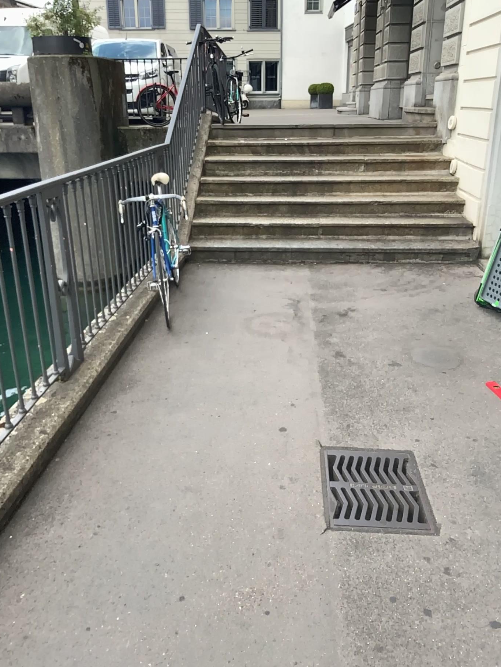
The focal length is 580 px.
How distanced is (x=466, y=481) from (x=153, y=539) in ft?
4.28

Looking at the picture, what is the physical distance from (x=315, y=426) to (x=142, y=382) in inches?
41.2

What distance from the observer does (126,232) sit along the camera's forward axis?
4.21 m

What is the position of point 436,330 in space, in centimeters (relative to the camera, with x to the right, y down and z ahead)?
(128, -2, 402)

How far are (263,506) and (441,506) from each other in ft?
2.31

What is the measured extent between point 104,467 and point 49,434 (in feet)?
0.98

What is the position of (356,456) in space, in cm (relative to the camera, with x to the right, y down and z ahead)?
(49, 56, 269)

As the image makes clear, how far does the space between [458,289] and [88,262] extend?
3012 mm

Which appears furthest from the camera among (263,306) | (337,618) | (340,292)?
(340,292)

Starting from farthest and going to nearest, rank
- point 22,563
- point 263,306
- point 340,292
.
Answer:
point 340,292, point 263,306, point 22,563

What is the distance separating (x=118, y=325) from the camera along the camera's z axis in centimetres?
373

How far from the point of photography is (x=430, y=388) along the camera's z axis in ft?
10.7

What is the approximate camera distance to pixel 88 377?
10.1 ft

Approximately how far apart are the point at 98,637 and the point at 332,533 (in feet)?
2.91

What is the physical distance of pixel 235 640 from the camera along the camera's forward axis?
176 cm

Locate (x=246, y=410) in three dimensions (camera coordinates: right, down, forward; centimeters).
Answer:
(-2, 40, 304)

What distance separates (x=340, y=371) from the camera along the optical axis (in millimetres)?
3483

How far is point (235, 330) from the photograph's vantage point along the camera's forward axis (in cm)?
407

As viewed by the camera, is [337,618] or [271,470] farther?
[271,470]

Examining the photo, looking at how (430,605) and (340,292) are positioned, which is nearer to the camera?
(430,605)

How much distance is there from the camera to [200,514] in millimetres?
2293

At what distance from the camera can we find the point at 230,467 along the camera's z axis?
258 cm
